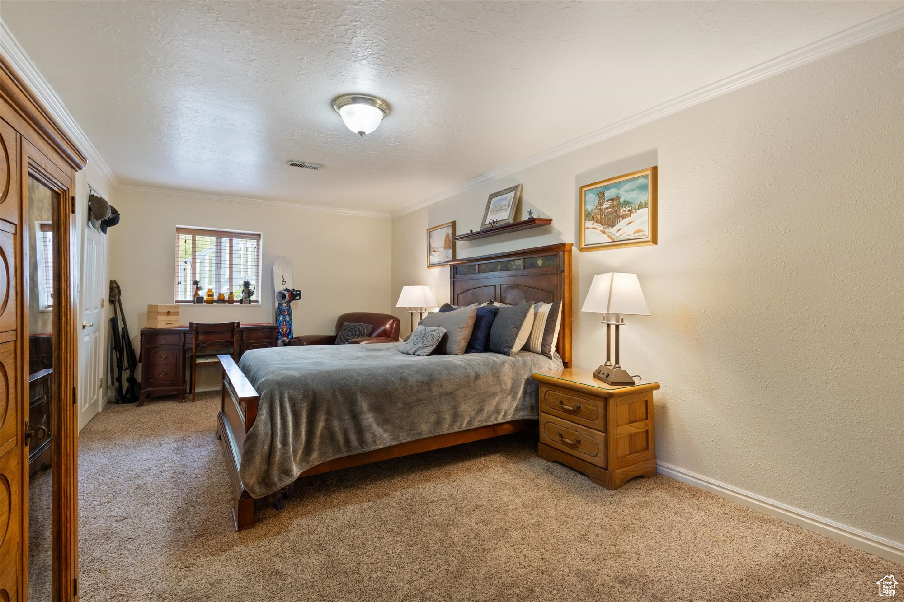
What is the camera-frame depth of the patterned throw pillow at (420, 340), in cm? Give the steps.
Edges: (399, 351), (446, 330)
Physical span parallel to the image plane ≈ 39.3 cm
Span in the image = √((446 - 399)² + (351 - 330)²) = 51 px
Focal length ≈ 440 px
Distance = focal length · physical span / span in the image = 440 · 39.3 / 51 = 339.1 cm
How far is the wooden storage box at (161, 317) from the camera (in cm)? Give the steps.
Edges: (147, 316), (179, 316)
Physical span parallel to the image plane ≈ 34.7 cm
Span in the image = 179 - 147 = 32 px
Distance = focal length · physical span / span in the image = 440 · 34.7 / 32 = 477.1 cm
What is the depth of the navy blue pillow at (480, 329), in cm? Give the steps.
Edges: (489, 305), (475, 352)
Physical span parallel to the image plane ≈ 38.9 cm
Span in the image = √((489 - 475)² + (352 - 305)²) = 49 px
Distance = focal length · physical span / span in the image = 440 · 38.9 / 49 = 349.3 cm
